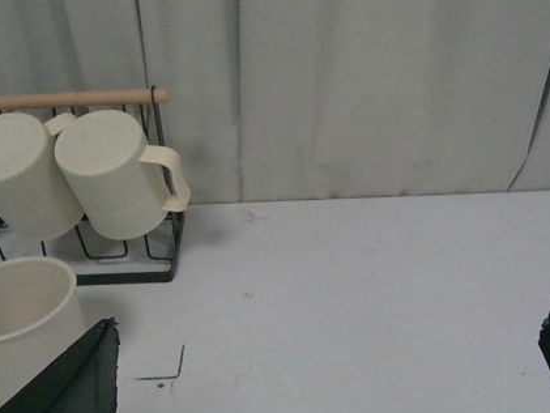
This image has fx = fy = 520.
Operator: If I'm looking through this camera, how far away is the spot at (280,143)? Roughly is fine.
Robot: about 23 in
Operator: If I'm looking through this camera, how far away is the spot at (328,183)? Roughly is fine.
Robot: about 25 in
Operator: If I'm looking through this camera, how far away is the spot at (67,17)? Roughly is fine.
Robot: about 20 in
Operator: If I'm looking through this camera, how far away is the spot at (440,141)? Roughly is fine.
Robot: about 24 in
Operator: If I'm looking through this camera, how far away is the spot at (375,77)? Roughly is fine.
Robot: about 22 in
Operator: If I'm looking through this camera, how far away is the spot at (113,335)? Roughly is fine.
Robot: about 4 in
